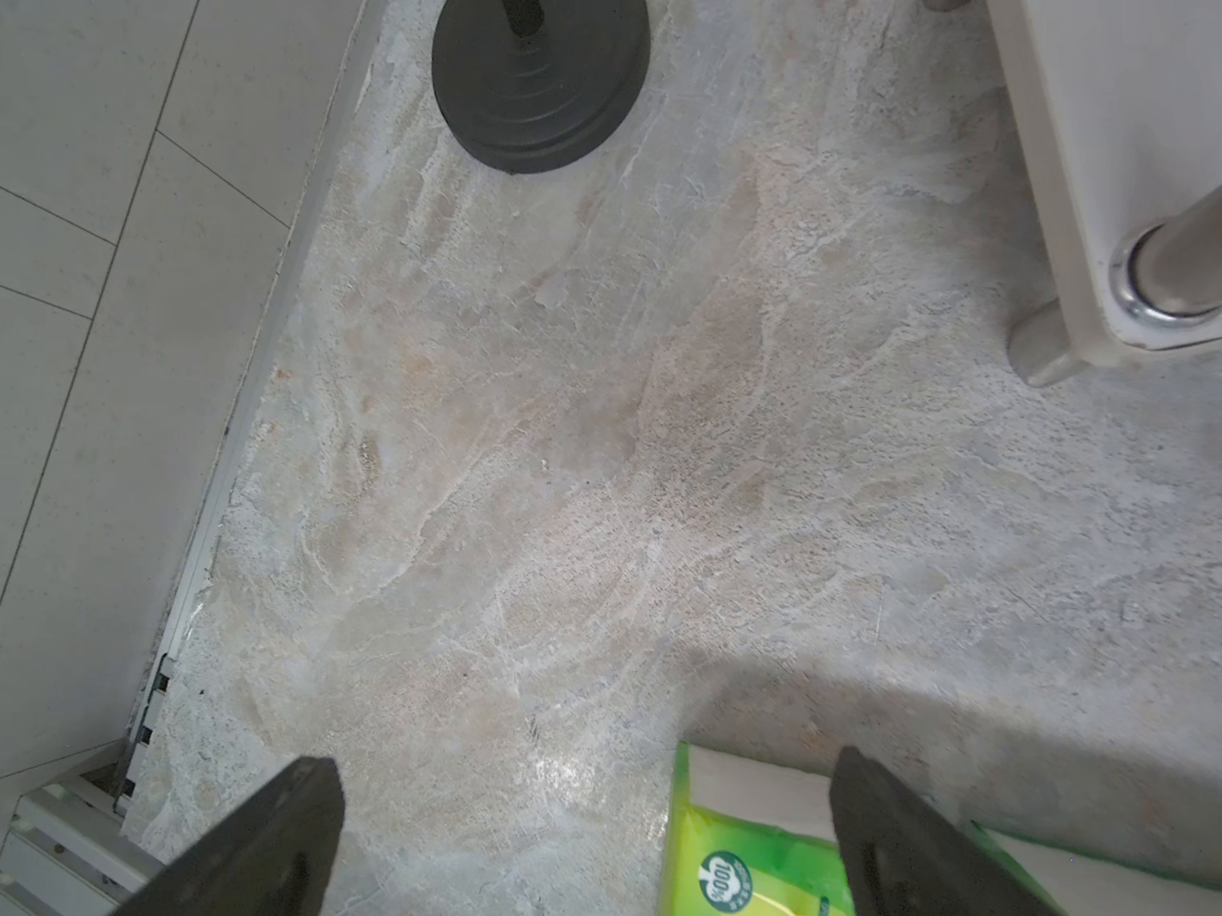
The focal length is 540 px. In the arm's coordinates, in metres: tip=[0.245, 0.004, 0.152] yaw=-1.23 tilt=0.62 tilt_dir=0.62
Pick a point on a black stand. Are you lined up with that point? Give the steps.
Black stand: at (542, 39)
Spot straight below the gripper: (653, 633)
Offset right in the image ≈ -0.046 m
Offset up in the image ≈ 0.260 m
Image right, in the arm's axes = (cos(yaw), sin(yaw)) = (cos(-1.23), sin(-1.23)) = (0.334, -0.942)
Image up, in the arm's axes = (-sin(yaw), cos(yaw)) = (0.942, 0.334)
Move = offset right × image right + offset up × image up = -0.046 × (0.334, -0.942) + 0.260 × (0.942, 0.334) = (0.230, 0.130) m
Target = tip + move = (0.245, 0.004) + (0.230, 0.130) = (0.475, 0.134) m
Length of the move = √(0.230² + 0.130²) = 0.264 m
Lined up (within 0.02 m)? 0.264 ≥ 0.02, so no
